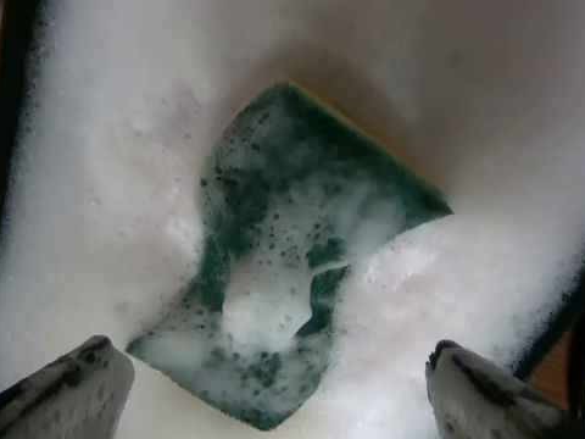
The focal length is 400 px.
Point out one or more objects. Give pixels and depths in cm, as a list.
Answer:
- green sponge (294, 245): 13.8 cm

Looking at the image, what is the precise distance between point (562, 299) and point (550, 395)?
5.2 cm

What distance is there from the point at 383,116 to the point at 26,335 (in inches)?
7.58

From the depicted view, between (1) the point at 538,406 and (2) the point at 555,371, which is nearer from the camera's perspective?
(1) the point at 538,406

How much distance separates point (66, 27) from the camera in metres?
0.133

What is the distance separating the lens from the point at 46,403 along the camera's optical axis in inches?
2.63

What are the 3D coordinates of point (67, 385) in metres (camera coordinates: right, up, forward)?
(-0.043, -0.032, 0.073)

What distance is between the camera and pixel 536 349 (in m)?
0.173

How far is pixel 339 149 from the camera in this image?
0.417ft

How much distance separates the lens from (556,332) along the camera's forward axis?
169 mm

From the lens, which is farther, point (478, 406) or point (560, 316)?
point (560, 316)

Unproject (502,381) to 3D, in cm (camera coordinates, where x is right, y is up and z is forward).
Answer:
(3.8, -2.9, 7.3)

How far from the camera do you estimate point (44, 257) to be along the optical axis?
6.75 inches

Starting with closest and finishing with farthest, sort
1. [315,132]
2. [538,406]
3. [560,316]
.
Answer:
[538,406], [315,132], [560,316]

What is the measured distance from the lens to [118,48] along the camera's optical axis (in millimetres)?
131

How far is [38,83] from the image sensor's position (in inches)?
5.69

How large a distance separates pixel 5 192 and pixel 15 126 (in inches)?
1.17
